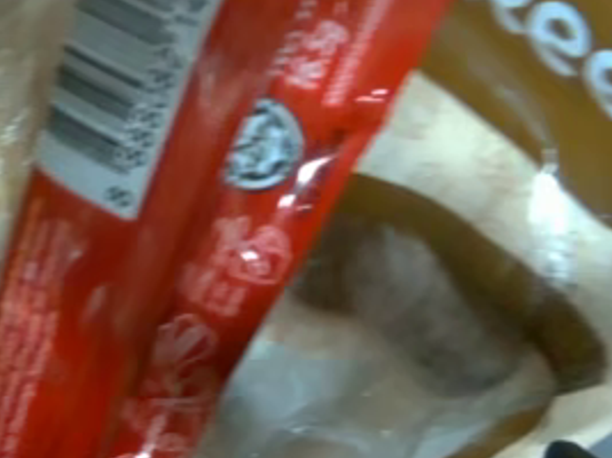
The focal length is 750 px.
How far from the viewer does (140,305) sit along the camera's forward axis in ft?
0.24

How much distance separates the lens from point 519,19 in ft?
0.26

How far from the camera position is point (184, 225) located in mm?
73

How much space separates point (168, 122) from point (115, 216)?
0.01 m

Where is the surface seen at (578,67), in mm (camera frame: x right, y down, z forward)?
(28, -17, 82)

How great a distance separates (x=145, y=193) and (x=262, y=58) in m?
0.02

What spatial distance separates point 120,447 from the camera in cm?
7.9

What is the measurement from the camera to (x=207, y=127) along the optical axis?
0.07 m

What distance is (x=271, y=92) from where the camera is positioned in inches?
2.72

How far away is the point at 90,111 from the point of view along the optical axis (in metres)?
0.07

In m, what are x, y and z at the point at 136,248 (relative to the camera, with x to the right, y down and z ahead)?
(-0.017, 0.002, 0.073)

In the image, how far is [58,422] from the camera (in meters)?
0.08

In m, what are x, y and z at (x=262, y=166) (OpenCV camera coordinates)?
(-0.004, -0.006, 0.071)

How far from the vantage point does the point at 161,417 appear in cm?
7.8

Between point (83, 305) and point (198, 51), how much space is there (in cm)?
2.9

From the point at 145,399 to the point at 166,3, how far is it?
0.04 meters
